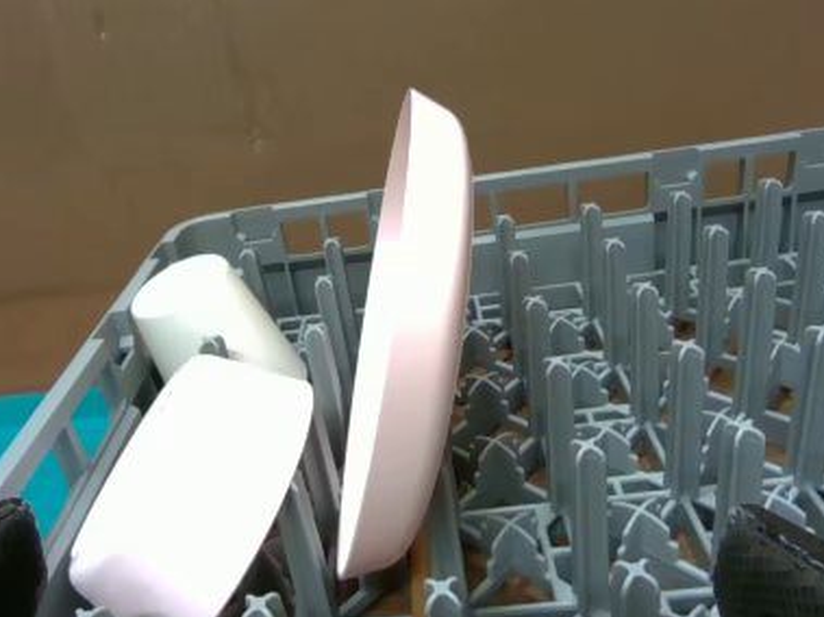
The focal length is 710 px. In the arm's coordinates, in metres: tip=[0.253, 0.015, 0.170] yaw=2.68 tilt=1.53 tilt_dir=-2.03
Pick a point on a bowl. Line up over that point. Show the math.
Bowl: pixel (196, 479)
Spot straight below the gripper: below the image
Error right in the image ≈ -0.076 m
Error up in the image ≈ 0.117 m
Image right, in the arm's axes = (cos(yaw), sin(yaw)) = (cos(2.68), sin(2.68)) = (-0.895, 0.445)
Image up, in the arm's axes = (-sin(yaw), cos(yaw)) = (-0.445, -0.895)
Move = error right × image right + error up × image up = -0.076 × (-0.895, 0.445) + 0.117 × (-0.445, -0.895) = (0.016, -0.139) m
Goal = tip + move = (0.253, 0.015) + (0.016, -0.139) = (0.269, -0.124) m
Distance to move = √(0.016² + (-0.139)²) = 0.140 m
Lined up before the move (within 0.02 m)? 0.140 ≥ 0.02, so no
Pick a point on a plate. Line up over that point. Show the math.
Plate: pixel (414, 331)
Spot straight below the gripper: below the image
Error right in the image ≈ 0.006 m
Error up in the image ≈ 0.101 m
Image right, in the arm's axes = (cos(yaw), sin(yaw)) = (cos(2.68), sin(2.68)) = (-0.895, 0.445)
Image up, in the arm's axes = (-sin(yaw), cos(yaw)) = (-0.445, -0.895)
Move = error right × image right + error up × image up = 0.006 × (-0.895, 0.445) + 0.101 × (-0.445, -0.895) = (-0.050, -0.088) m
Goal = tip + move = (0.253, 0.015) + (-0.050, -0.088) = (0.203, -0.073) m
Distance to move = √((-0.050)² + (-0.088)²) = 0.101 m
Lined up before the move (within 0.02 m)? 0.101 ≥ 0.02, so no
